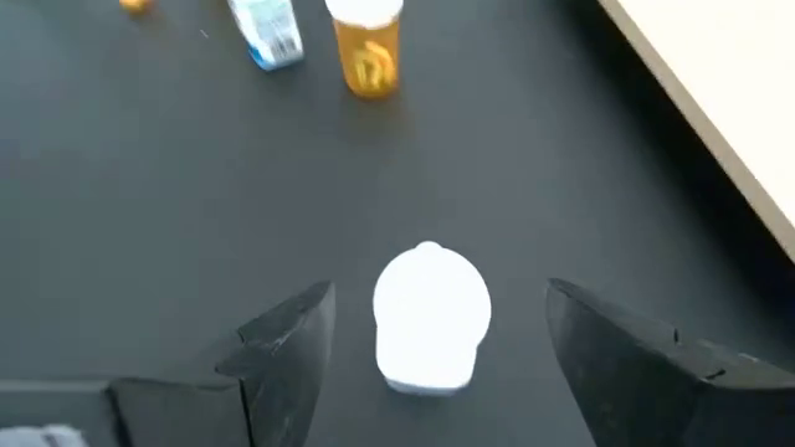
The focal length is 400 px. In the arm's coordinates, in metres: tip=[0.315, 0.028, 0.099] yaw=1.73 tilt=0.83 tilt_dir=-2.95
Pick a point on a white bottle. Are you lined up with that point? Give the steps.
White bottle: at (431, 302)
Going straight down, the gripper lands at: (434, 320)
Gap right in the picture ≈ -0.001 m
Gap up in the picture ≈ 0.006 m
Picture right, in the arm's axes = (cos(yaw), sin(yaw)) = (cos(1.73), sin(1.73)) = (-0.159, 0.987)
Picture up, in the arm's axes = (-sin(yaw), cos(yaw)) = (-0.987, -0.159)
Move = gap right · picture right + gap up · picture up = -0.001 · (-0.159, 0.987) + 0.006 · (-0.987, -0.159) = (-0.006, -0.002) m
Target = tip + move = (0.315, 0.028) + (-0.006, -0.002) = (0.309, 0.026) m
Distance to move = √((-0.006)² + (-0.002)²) = 0.006 m
Lined up (within 0.02 m)? 0.006 < 0.02, so yes
